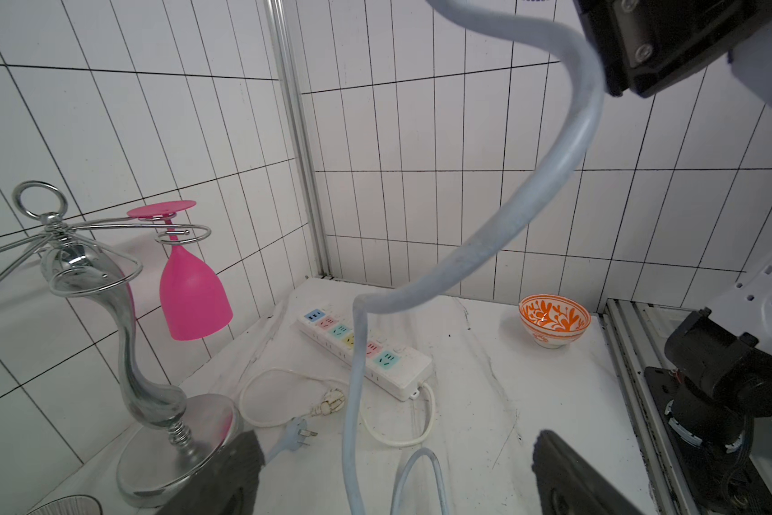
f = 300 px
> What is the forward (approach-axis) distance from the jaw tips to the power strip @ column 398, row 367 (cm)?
30.3 cm
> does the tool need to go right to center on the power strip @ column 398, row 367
yes
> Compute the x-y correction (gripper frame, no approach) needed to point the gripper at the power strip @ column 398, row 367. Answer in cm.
right by 1.7 cm; down by 25.5 cm
